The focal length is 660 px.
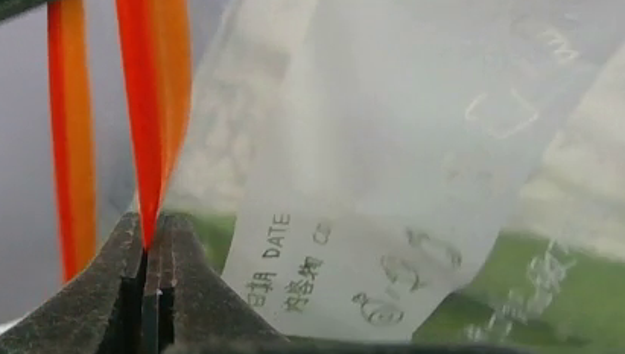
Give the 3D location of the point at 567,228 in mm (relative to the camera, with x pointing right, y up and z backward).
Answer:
(142, -29, -409)

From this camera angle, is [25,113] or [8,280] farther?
[8,280]

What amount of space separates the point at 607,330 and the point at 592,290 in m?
0.022

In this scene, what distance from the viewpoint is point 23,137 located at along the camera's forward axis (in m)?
0.657

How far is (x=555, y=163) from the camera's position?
42.7cm

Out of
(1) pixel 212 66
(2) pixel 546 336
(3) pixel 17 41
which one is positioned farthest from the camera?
(1) pixel 212 66

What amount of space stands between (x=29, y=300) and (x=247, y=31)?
0.402 meters

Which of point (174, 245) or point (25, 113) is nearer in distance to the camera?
point (174, 245)

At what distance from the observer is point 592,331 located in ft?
1.246

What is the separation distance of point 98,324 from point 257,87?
0.565 m

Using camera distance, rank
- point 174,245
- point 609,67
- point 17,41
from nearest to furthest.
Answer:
point 174,245, point 609,67, point 17,41

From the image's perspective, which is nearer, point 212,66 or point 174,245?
point 174,245

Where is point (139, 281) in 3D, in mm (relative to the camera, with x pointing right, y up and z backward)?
(-27, -17, -101)

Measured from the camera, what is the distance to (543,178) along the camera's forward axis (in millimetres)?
428

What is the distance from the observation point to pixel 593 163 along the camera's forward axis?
0.412 meters

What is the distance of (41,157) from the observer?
2.225 feet

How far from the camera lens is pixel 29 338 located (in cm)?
7.5

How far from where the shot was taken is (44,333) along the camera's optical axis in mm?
77

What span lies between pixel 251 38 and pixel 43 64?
21.7cm

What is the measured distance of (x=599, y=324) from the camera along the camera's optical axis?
1.244 ft

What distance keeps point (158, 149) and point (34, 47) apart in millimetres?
565

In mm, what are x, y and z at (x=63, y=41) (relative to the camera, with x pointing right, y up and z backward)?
(-65, 35, -163)
